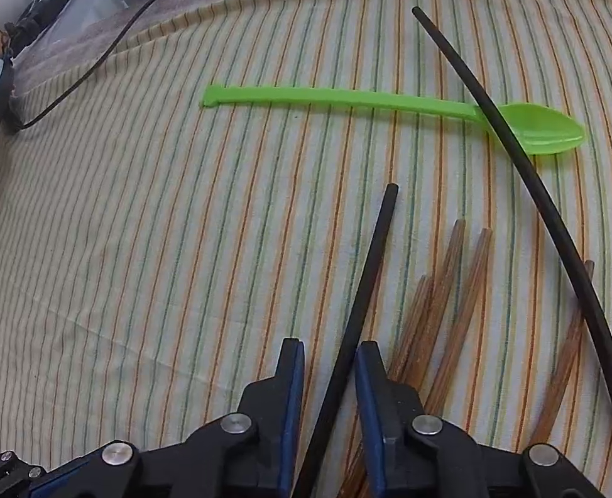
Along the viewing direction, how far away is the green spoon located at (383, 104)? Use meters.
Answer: 0.148 meters
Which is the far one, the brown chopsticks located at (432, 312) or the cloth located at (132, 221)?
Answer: the cloth
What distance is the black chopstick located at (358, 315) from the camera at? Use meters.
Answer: 0.129 meters
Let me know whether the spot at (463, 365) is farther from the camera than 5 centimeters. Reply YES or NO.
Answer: YES
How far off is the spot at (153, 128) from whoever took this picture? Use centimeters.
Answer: 18.7 centimeters
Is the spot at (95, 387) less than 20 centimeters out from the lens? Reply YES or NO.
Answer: YES
